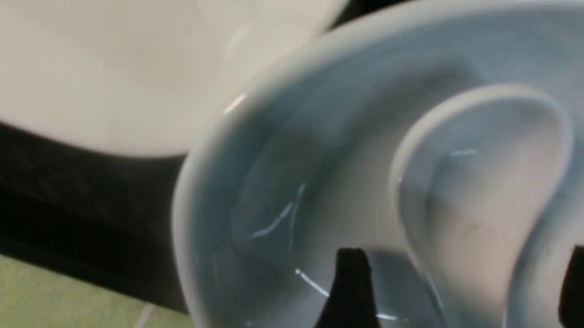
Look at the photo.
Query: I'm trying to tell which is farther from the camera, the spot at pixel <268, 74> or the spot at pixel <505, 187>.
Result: the spot at pixel <505, 187>
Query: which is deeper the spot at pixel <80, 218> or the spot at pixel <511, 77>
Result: the spot at pixel <80, 218>
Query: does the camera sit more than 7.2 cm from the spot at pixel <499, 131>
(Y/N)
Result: Y
